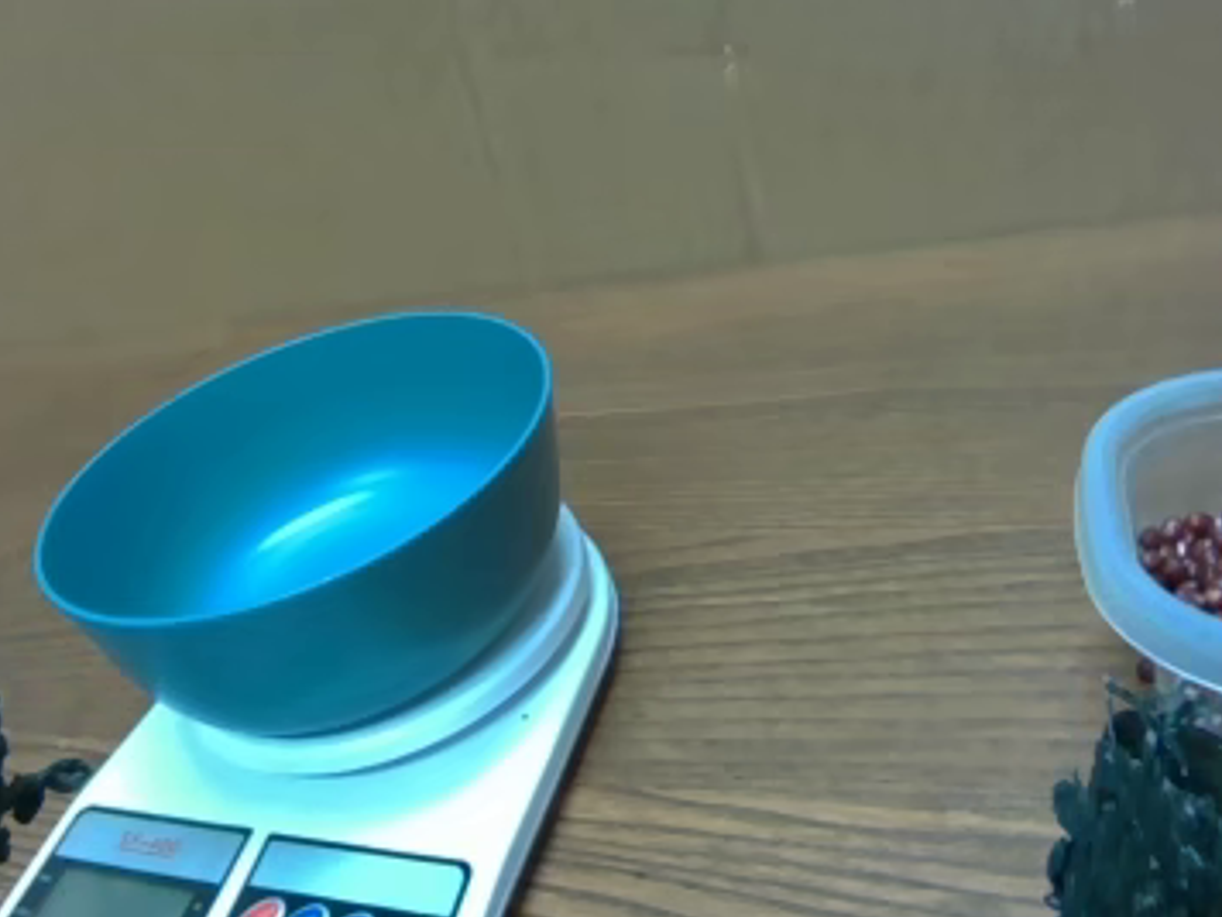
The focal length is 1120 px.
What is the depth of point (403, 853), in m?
0.30
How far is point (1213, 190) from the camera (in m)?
0.55
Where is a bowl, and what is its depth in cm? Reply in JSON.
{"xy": [296, 537], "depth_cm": 41.8}
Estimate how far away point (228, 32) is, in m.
0.69
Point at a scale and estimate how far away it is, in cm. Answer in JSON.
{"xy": [252, 856], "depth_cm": 31.5}
